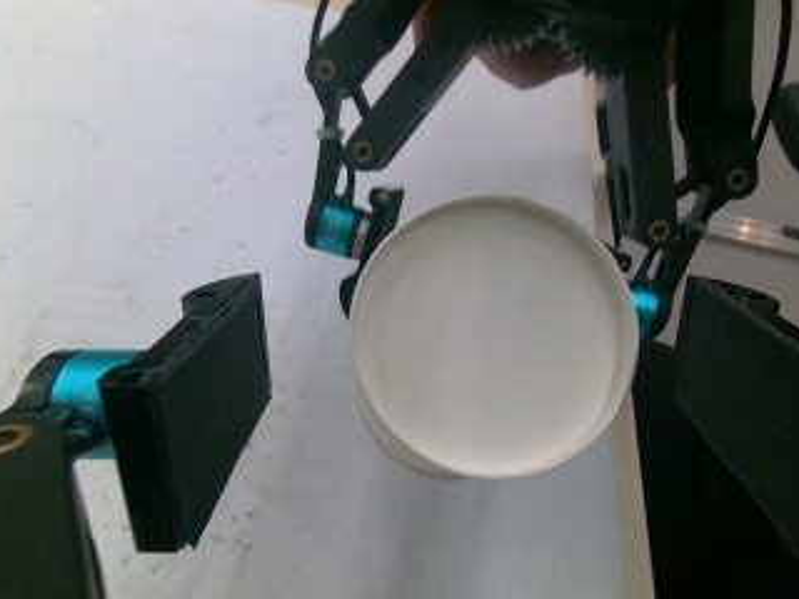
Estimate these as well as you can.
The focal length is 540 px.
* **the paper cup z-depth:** 4.2 inches
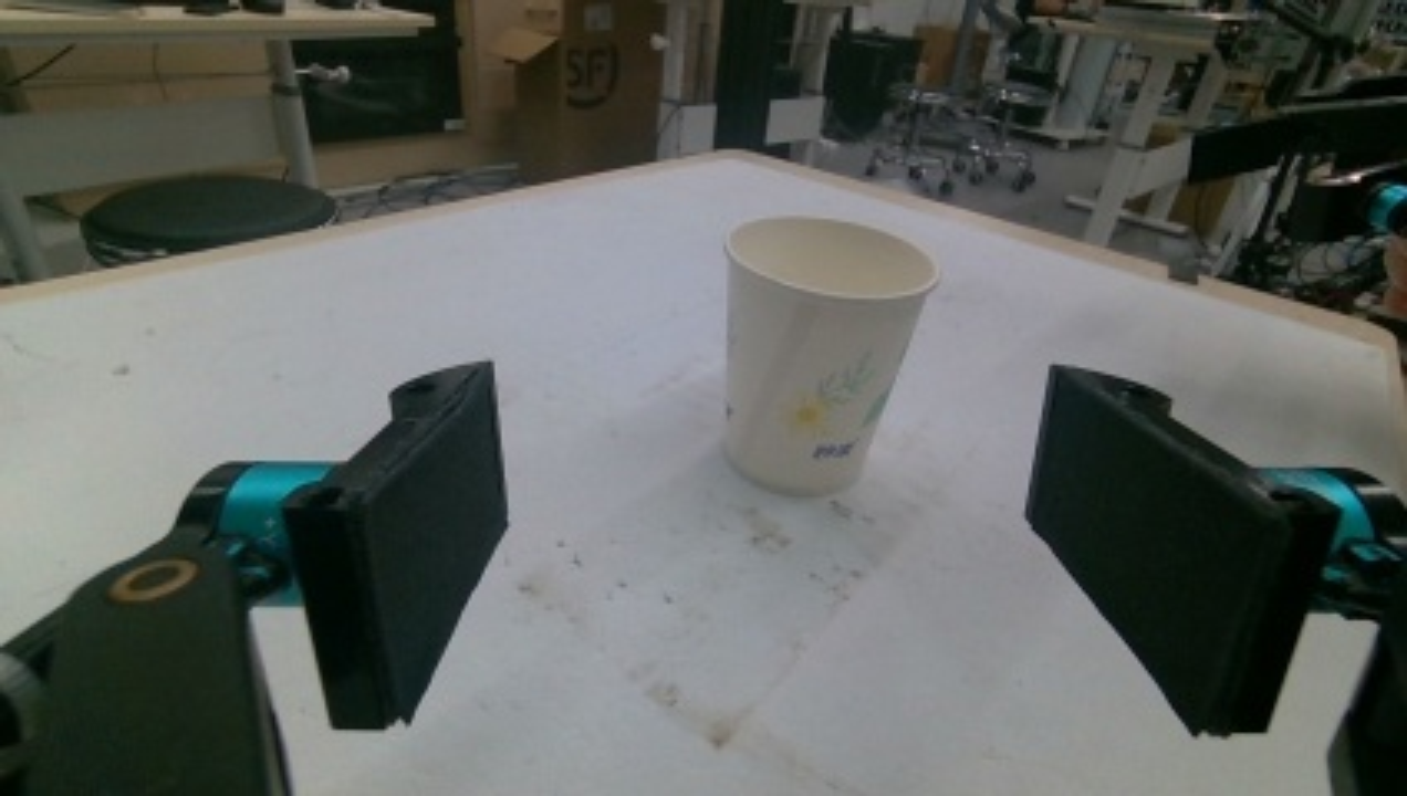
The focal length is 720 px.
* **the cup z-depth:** 10.2 inches
